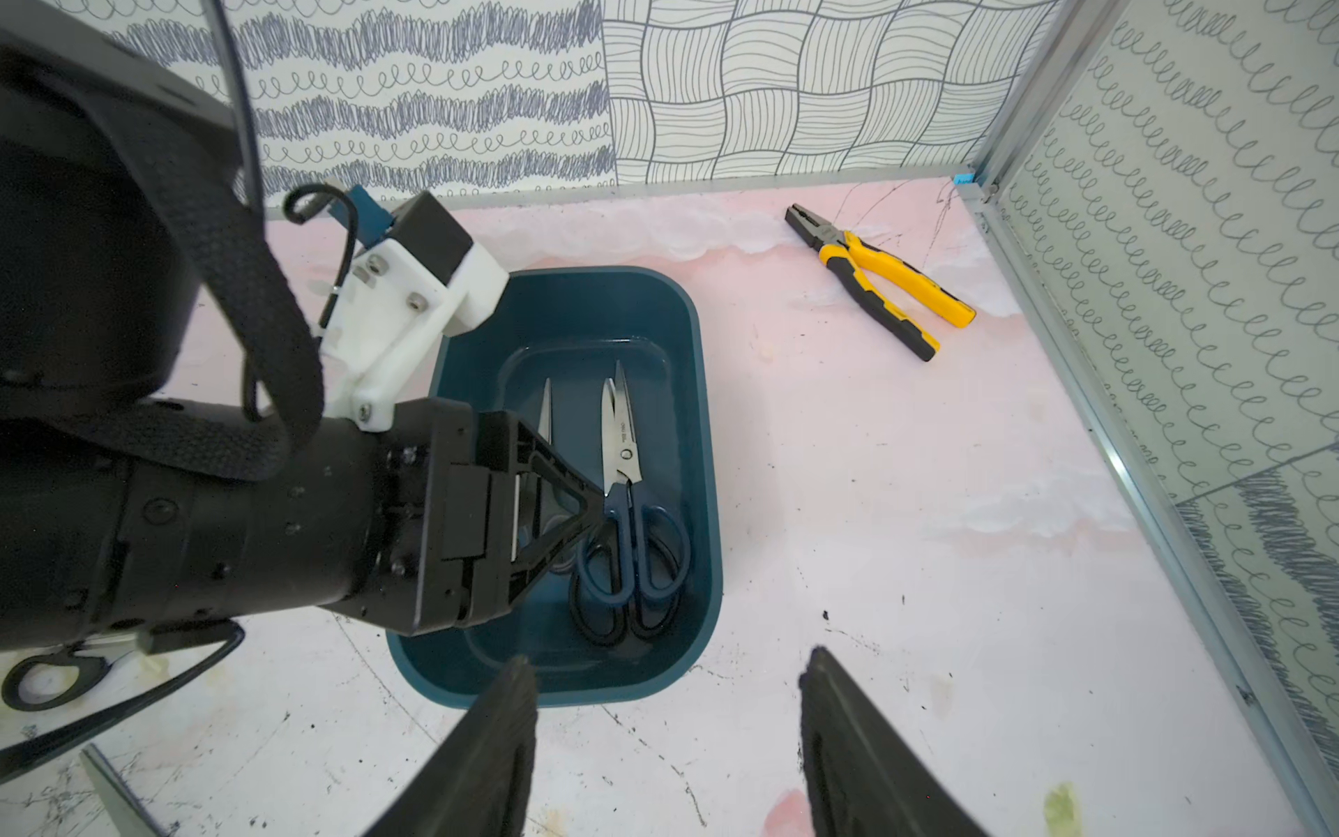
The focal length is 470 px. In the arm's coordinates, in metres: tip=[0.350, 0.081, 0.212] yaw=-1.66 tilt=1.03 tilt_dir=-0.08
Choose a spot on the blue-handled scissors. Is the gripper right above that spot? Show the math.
Blue-handled scissors: at (634, 507)
Where the gripper would land: (667, 709)
Offset right in the picture ~ -0.020 m
Offset up in the picture ~ 0.099 m
Picture right, in the arm's axes = (cos(yaw), sin(yaw)) = (cos(-1.66), sin(-1.66)) = (-0.089, -0.996)
Picture up, in the arm's axes = (-sin(yaw), cos(yaw)) = (0.996, -0.089)
Move = offset right * picture right + offset up * picture up = -0.020 * (-0.089, -0.996) + 0.099 * (0.996, -0.089) = (0.100, 0.011) m
Goal = tip + move = (0.350, 0.081) + (0.100, 0.011) = (0.450, 0.092) m
Distance to move = sqrt(0.100**2 + 0.011**2) = 0.101 m
Lined up (within 0.02 m)? 0.101 >= 0.02, so no
